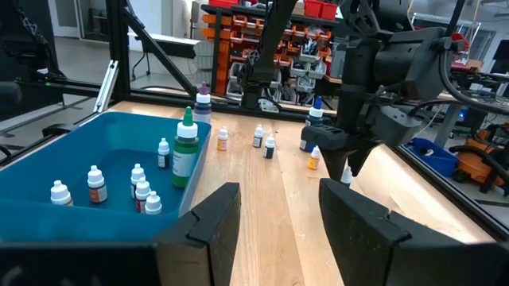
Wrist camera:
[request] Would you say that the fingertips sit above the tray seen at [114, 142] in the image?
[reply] No
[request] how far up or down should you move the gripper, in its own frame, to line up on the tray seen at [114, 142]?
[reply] 9.8 centimeters down
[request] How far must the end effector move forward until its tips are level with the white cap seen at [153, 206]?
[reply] 13.6 centimeters
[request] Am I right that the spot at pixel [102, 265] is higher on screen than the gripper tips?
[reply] No
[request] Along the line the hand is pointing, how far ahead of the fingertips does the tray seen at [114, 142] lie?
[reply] 32.3 centimeters
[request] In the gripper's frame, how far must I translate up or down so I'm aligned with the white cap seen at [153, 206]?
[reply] 10.2 centimeters down
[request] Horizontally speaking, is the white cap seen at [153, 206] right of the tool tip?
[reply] No
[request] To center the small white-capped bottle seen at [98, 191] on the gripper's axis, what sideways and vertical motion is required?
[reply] 20.5 centimeters to the left; 10.8 centimeters down
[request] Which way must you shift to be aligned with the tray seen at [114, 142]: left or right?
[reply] Left
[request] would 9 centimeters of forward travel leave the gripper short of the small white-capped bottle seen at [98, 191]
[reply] Yes
